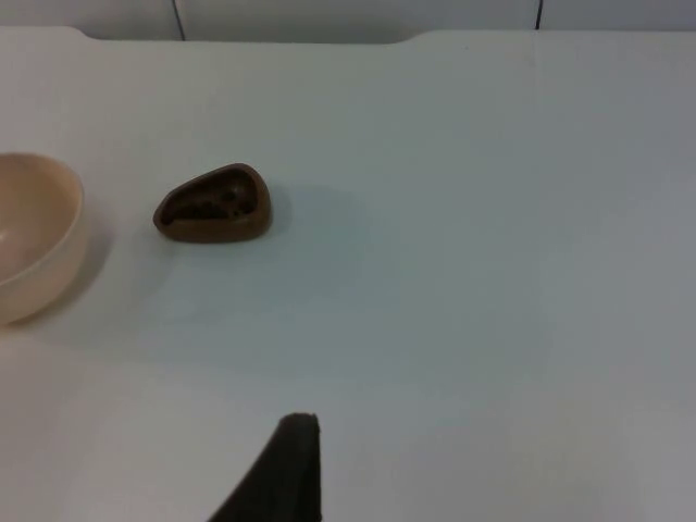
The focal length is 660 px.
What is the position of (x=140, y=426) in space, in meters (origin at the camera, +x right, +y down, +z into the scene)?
(-0.134, 0.096, 0.435)

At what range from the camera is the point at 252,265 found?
52.0 centimetres

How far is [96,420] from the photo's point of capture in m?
0.440

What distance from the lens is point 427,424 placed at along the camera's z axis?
1.384 feet

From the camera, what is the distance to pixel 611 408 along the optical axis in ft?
1.382

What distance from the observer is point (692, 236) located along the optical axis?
1.671 feet

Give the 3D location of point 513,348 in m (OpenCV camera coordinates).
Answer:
(0.114, 0.047, 0.455)

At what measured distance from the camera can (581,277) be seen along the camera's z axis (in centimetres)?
49.0

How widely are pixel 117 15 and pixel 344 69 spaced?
0.914 feet

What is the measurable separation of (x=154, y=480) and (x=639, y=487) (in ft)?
0.947

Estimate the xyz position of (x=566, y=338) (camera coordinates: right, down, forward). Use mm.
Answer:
(150, 40, 457)

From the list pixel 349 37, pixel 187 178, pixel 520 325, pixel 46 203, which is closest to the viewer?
pixel 520 325

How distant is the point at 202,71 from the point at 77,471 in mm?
443

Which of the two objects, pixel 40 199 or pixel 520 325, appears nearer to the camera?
pixel 520 325

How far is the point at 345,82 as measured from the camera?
2.209 ft

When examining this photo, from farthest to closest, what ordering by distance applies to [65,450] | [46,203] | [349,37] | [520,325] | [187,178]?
[349,37] → [187,178] → [46,203] → [520,325] → [65,450]

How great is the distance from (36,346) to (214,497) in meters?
0.186

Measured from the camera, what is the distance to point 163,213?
0.527 m

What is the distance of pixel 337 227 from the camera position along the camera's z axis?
0.541m

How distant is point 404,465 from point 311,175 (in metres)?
0.280

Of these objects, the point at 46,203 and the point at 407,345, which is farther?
the point at 46,203

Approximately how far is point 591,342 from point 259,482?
1.325 feet

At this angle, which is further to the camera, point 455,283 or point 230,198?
point 230,198
